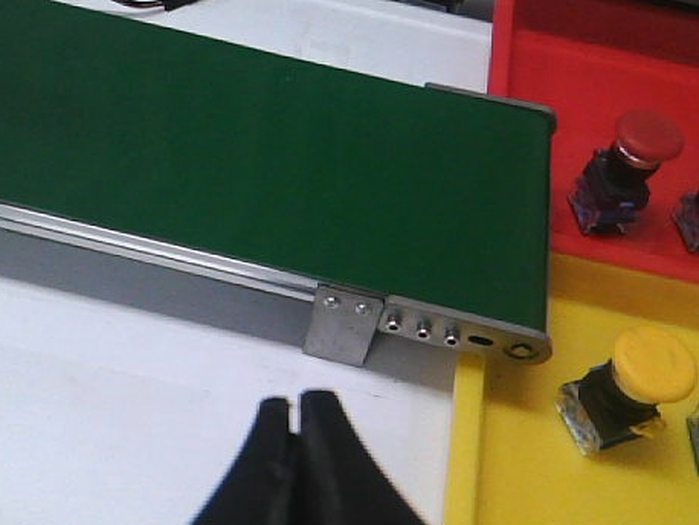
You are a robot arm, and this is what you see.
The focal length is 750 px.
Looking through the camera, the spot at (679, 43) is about 582mm away.
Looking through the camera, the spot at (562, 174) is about 511mm away.
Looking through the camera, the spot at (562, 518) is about 378mm away.
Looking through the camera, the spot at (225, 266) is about 356mm away.
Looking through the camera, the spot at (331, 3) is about 583mm away.
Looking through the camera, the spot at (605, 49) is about 591mm away.
